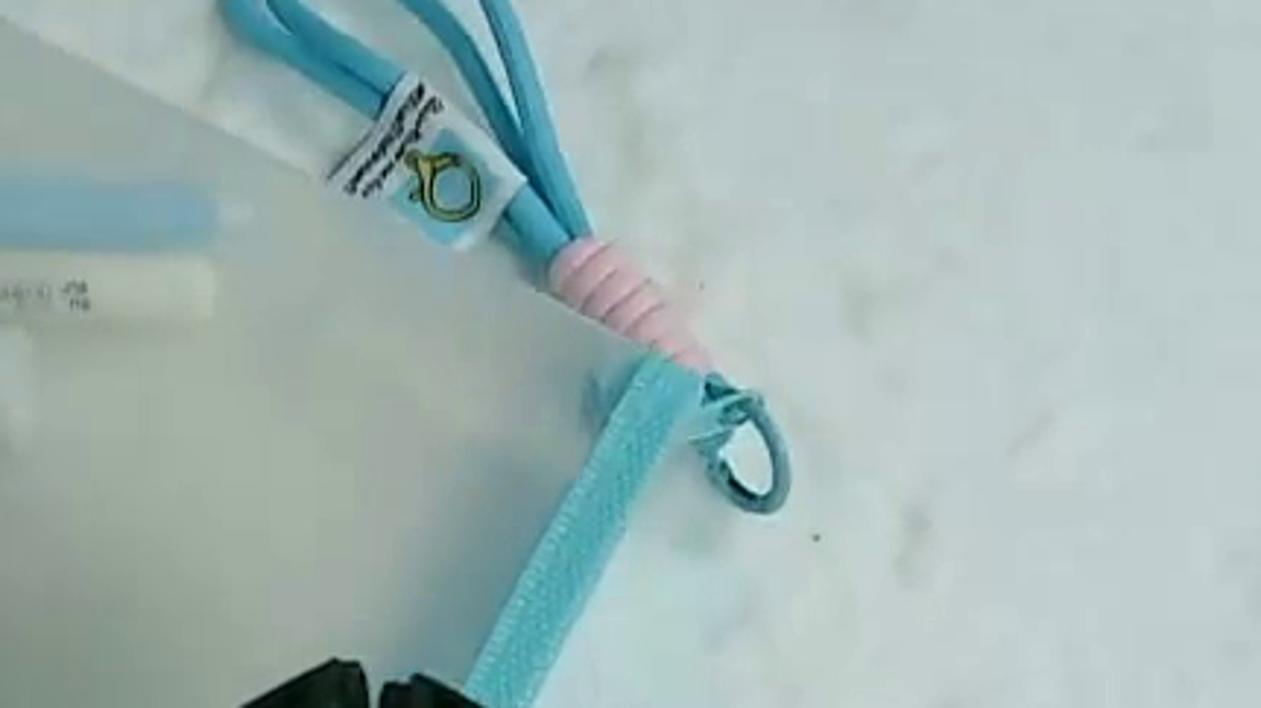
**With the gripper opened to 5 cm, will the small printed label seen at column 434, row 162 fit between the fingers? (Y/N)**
Y

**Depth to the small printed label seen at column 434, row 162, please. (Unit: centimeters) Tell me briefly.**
That's 24.6 cm.

